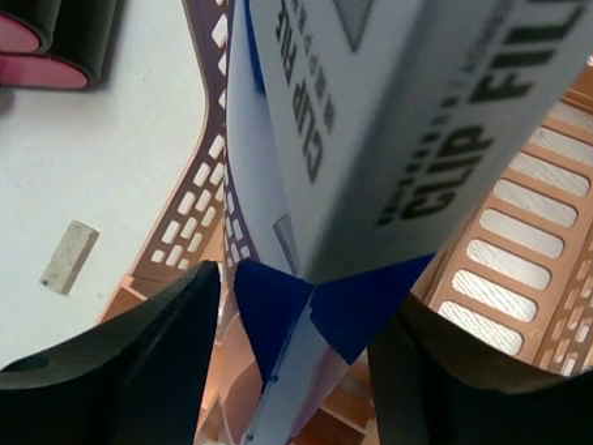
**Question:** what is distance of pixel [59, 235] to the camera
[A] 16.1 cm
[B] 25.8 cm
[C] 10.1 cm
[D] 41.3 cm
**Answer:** D

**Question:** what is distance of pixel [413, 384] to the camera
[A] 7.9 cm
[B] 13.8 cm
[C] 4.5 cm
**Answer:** A

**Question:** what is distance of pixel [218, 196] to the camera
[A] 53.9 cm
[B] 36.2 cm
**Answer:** B

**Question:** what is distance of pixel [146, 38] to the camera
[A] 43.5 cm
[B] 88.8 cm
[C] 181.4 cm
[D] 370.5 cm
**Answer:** A

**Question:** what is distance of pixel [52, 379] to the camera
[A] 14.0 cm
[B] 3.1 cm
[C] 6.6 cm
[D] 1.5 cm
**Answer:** C

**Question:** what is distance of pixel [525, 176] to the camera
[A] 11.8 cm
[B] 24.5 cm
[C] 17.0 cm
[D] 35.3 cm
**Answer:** D

